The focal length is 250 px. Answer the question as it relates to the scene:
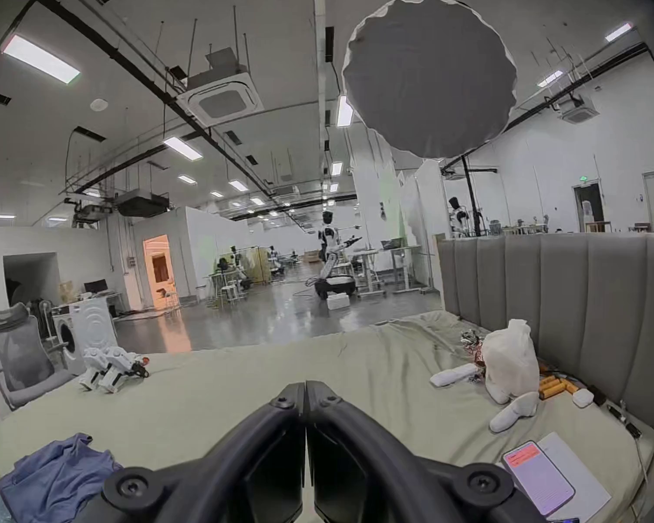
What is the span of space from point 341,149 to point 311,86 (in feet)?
7.321

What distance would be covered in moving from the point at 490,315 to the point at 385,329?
0.467 metres

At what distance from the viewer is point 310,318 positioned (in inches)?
132.53

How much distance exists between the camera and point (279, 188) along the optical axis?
25.713 ft

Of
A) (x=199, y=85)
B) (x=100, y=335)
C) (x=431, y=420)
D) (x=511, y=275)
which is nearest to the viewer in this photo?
(x=431, y=420)

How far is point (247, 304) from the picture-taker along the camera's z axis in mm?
5182

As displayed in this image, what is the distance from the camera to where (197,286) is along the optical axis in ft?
21.410

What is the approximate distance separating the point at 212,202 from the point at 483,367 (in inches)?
336.53

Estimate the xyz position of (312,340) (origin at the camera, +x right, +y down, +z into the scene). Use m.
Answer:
(-0.065, 0.364, 1.093)

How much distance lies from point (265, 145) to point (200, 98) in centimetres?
532.7

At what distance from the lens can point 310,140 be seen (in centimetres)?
767.5

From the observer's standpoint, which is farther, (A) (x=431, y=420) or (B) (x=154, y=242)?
(B) (x=154, y=242)

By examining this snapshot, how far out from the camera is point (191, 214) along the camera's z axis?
22.174 ft

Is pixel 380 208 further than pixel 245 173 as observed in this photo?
No

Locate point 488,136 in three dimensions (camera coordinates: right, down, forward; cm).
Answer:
(79.5, -61.8, 95.7)

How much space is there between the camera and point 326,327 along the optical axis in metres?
2.844

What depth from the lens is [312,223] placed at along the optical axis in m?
7.556

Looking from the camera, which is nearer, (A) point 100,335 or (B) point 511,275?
(B) point 511,275

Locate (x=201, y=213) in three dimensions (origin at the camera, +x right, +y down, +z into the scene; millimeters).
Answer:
(-3960, -1582, 7119)

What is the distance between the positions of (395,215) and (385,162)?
2.738 meters

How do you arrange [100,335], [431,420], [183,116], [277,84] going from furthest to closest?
[277,84] → [183,116] → [100,335] → [431,420]

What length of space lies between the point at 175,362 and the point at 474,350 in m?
1.274

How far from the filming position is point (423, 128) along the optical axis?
42.13 inches
